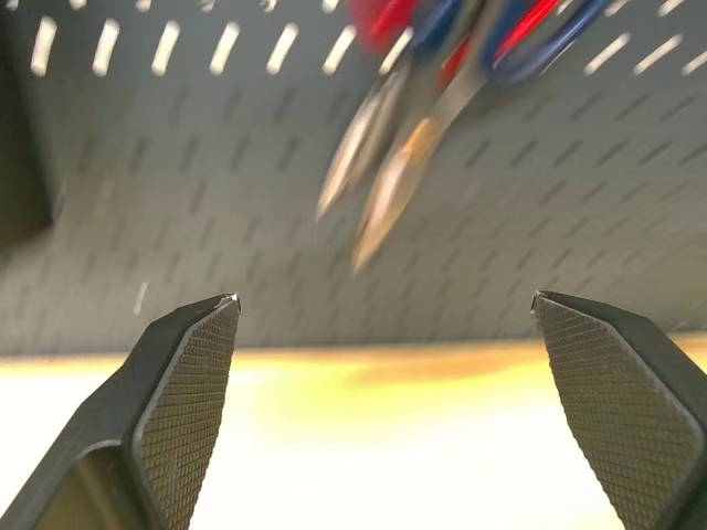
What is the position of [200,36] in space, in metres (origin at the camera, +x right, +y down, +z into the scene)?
(-0.060, -0.090, 0.169)

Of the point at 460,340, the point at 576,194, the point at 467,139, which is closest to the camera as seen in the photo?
the point at 467,139

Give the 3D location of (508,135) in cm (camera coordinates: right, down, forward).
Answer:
(7.3, -6.2, 20.5)

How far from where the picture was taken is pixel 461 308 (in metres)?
0.292

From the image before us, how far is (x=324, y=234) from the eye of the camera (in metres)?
0.242

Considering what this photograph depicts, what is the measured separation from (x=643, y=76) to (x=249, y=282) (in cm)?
22.5

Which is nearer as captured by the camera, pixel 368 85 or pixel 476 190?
pixel 368 85

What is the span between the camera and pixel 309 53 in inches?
6.89

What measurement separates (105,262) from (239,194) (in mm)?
96

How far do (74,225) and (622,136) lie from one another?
0.933 feet

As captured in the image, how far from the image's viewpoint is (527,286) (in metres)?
0.282

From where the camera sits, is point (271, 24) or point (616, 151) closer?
point (271, 24)

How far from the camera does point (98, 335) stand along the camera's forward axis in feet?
0.953

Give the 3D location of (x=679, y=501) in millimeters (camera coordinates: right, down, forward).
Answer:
(46, 33, 61)

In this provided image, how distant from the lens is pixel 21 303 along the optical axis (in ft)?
0.882

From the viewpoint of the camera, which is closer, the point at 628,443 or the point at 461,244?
the point at 628,443

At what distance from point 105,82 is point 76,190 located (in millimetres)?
64

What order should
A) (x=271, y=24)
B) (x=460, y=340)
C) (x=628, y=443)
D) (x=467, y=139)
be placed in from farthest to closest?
(x=460, y=340) > (x=467, y=139) > (x=271, y=24) > (x=628, y=443)

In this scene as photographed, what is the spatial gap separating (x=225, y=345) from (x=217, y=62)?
13.1cm

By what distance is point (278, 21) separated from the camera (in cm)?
16.7

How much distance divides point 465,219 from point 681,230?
5.38 inches

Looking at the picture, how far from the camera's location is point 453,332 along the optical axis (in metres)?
0.307

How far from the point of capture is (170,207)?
226 millimetres
